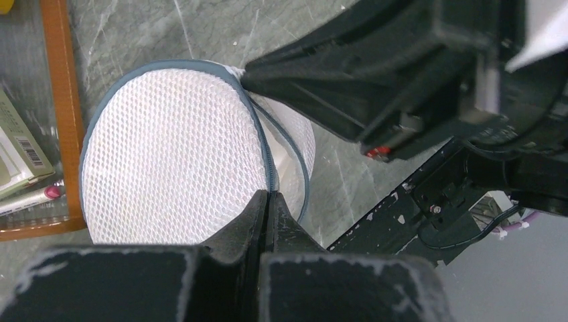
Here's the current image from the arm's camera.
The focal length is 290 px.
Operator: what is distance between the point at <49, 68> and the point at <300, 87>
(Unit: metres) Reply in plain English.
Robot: Measured in 3D, the distance from the point at <49, 68> to the point at <300, 87> is 0.26 meters.
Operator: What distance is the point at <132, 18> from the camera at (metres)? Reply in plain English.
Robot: The distance from the camera to the point at <132, 18> is 0.30 meters.
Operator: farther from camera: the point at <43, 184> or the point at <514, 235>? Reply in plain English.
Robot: Between the point at <43, 184> and the point at <514, 235>, the object deeper in the scene is the point at <514, 235>.
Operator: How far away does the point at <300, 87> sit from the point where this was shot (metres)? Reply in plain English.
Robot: Seen from the camera, the point at <300, 87> lies at a depth of 0.16 meters.
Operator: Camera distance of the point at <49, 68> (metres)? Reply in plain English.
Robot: The point at <49, 68> has a depth from the camera of 0.27 meters.
